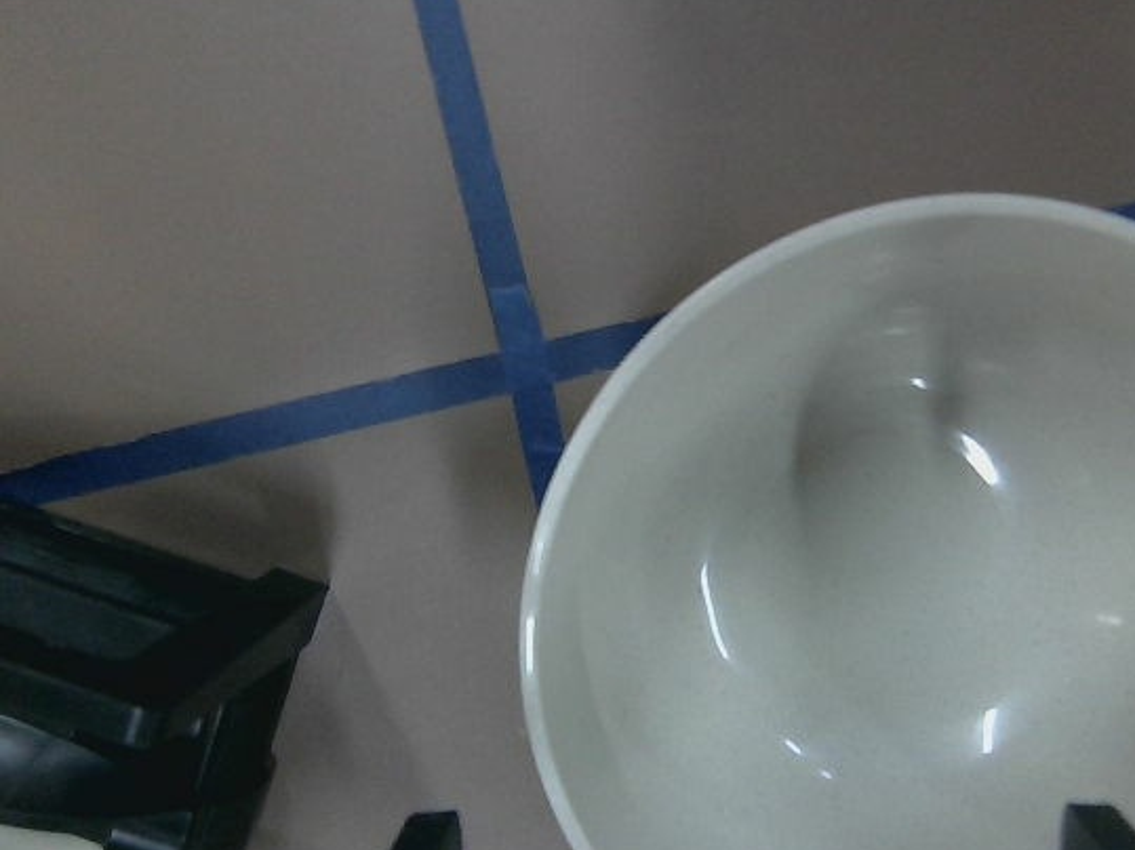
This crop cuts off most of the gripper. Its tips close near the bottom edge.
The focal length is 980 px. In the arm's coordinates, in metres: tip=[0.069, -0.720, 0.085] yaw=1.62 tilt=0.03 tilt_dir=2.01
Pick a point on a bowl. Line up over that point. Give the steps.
Bowl: pixel (942, 533)
Where the gripper would land: (726, 694)
Error right in the image ≈ 0.053 m
Error up in the image ≈ 0.035 m
Image right, in the arm's axes = (cos(yaw), sin(yaw)) = (cos(1.62), sin(1.62)) = (-0.049, 0.999)
Image up, in the arm's axes = (-sin(yaw), cos(yaw)) = (-0.999, -0.049)
Move = error right × image right + error up × image up = 0.053 × (-0.049, 0.999) + 0.035 × (-0.999, -0.049) = (-0.038, 0.051) m
Goal = tip + move = (0.069, -0.720) + (-0.038, 0.051) = (0.031, -0.669) m
Distance to move = √((-0.038)² + 0.051²) = 0.064 m
Already lined up (within 0.02 m)? 0.064 ≥ 0.02, so no
